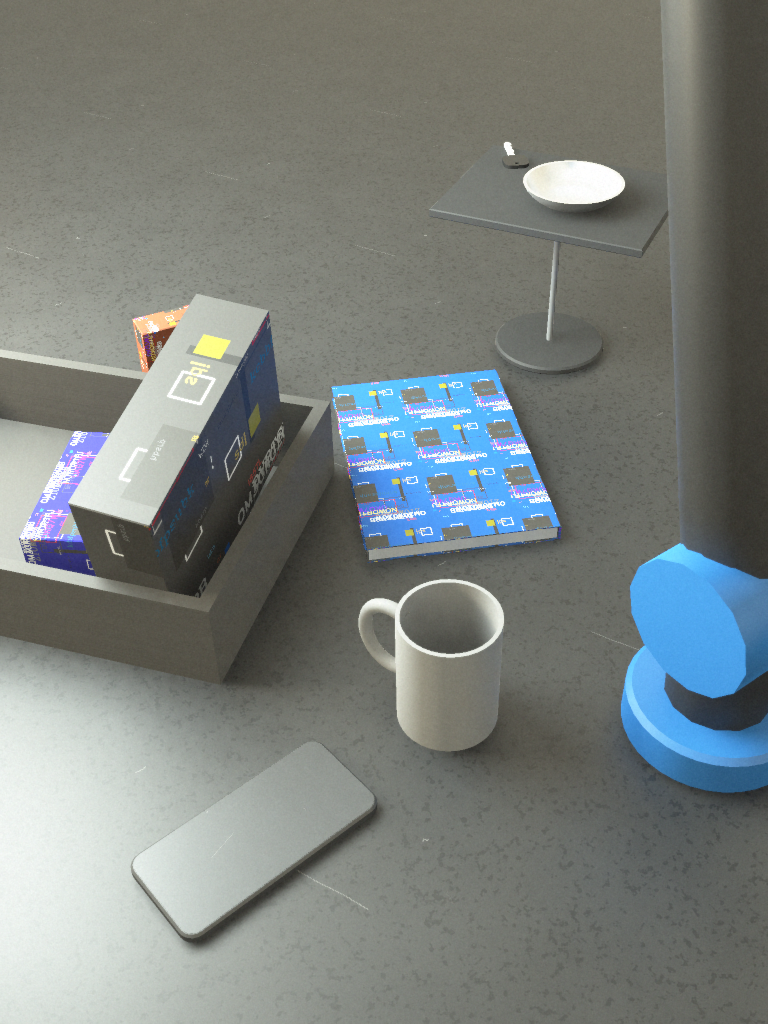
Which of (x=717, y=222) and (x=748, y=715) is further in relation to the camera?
(x=748, y=715)

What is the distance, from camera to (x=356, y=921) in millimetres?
701

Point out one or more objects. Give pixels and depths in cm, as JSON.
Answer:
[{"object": "book", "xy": [440, 467], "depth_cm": 101.2}, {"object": "bowl", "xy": [573, 185], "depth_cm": 107.9}]

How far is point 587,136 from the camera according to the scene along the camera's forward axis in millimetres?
1584

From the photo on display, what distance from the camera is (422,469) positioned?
1.010m

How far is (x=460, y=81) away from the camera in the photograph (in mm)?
1749

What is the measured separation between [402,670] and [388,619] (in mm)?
125

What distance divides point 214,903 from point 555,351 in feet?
2.184

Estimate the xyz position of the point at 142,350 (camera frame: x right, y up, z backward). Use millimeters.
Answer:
(-220, 147, -1059)

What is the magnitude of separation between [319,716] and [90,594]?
18.4 cm

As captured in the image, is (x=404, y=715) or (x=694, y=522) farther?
(x=404, y=715)

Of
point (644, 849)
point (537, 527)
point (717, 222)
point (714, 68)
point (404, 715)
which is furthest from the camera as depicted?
point (537, 527)

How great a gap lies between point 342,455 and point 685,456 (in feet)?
1.434

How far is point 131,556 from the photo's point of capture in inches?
31.11

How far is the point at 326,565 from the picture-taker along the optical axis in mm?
941

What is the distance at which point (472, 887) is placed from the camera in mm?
716

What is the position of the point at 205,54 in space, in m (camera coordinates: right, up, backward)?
(-0.286, 0.733, -1.862)

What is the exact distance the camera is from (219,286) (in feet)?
4.236
